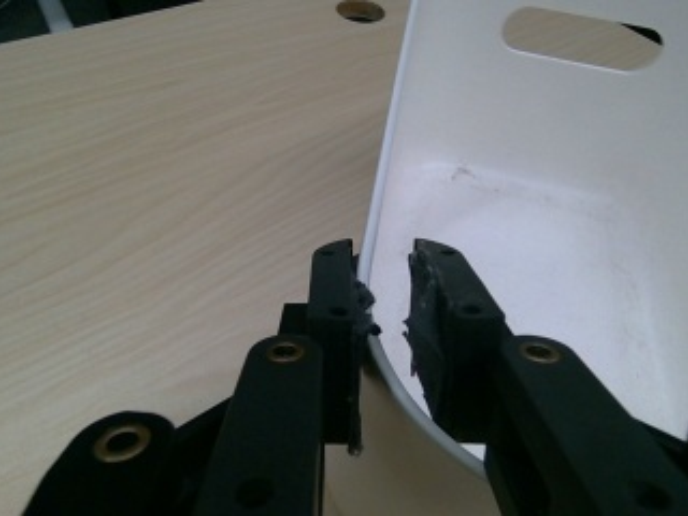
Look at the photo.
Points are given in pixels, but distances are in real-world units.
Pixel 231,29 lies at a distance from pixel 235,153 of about 174mm.
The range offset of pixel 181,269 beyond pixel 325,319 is 179mm.
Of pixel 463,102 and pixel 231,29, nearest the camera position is pixel 463,102.
